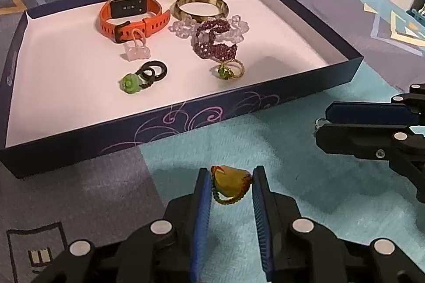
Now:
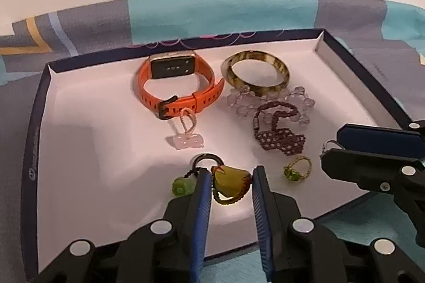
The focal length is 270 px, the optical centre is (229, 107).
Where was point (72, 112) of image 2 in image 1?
[44, 46]
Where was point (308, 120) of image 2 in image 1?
[242, 38]
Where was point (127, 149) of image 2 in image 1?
[88, 64]
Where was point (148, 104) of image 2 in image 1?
[107, 33]
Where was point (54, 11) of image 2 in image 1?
out of view
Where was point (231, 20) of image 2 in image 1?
out of view
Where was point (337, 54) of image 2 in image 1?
out of view
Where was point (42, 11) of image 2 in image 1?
out of view
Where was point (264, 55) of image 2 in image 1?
out of view
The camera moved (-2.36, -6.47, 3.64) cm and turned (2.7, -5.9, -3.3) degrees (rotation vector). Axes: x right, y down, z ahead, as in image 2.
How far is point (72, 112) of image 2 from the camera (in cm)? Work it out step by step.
In image 1: (44, 46)
Lens distortion: too large to triangulate
Estimated depth ≈ 20.2 cm
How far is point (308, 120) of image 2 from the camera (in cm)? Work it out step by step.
In image 1: (242, 38)
Lens distortion: small
With the camera's turn undone = (242, 38) rotated by (-2.7, 5.9, 3.3) degrees = (273, 52)
Parallax in y = 52 − 120 = -68 px
Pixels from centre = 52 − 107 = -55 px
Depth = (focal length × move down − pixels from centre × move ahead) / parallax = (270 × (-6.47) − (-55) × 3.64) / (-68) = (-1746.9 − (-200.2)) / (-68) = -1546.7 / (-68) = 22.7 cm
